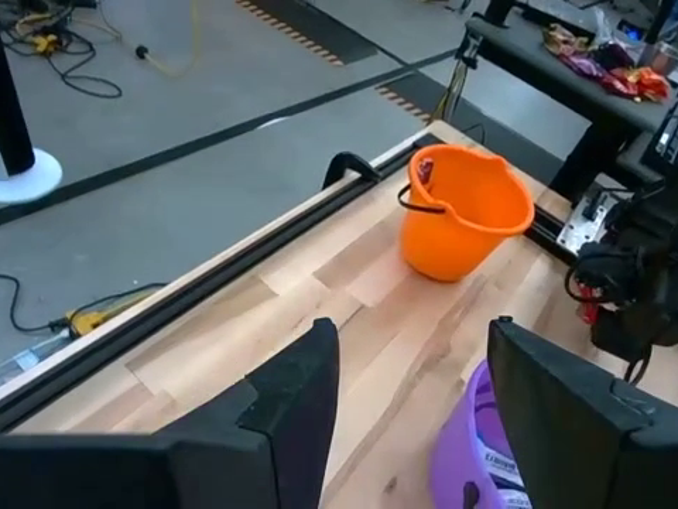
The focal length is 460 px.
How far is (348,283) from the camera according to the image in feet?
1.930

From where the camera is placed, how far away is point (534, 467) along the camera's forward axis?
0.080 metres

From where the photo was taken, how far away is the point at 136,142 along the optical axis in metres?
1.993

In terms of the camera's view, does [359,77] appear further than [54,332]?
Yes

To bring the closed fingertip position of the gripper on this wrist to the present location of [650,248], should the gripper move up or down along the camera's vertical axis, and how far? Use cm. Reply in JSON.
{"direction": "up", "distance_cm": 2.7}

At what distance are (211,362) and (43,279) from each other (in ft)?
4.107

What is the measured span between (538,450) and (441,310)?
20.71 inches

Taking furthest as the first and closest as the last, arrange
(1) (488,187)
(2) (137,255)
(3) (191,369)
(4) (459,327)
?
1. (2) (137,255)
2. (1) (488,187)
3. (4) (459,327)
4. (3) (191,369)

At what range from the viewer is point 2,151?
1587 millimetres

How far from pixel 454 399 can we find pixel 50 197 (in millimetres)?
1681

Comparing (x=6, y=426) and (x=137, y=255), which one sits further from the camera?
(x=137, y=255)

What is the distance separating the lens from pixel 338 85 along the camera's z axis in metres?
2.756

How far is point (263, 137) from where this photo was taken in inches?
87.32

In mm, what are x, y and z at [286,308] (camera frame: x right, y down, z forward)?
(-61, 64, 540)

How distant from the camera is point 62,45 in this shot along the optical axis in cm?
234.3

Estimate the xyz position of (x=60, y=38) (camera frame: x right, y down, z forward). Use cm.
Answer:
(-137.2, -106.3, 235.8)

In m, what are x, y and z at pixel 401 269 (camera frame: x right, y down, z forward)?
(0.087, 0.021, 0.626)

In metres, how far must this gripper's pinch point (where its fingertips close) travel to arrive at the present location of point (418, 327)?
0.470

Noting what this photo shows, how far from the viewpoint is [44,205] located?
5.426 feet

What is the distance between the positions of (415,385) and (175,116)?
79.44 inches

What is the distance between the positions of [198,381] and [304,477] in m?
0.415

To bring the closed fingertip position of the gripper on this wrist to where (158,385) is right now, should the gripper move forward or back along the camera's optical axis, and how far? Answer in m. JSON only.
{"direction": "forward", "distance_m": 0.340}

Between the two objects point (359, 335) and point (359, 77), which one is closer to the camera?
point (359, 335)

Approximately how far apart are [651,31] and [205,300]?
93.2 centimetres

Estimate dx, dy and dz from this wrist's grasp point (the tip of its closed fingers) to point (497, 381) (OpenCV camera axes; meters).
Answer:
(0.016, 0.007, -0.012)

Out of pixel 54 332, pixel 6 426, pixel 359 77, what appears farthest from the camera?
pixel 359 77

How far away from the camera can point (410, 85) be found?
9.832ft
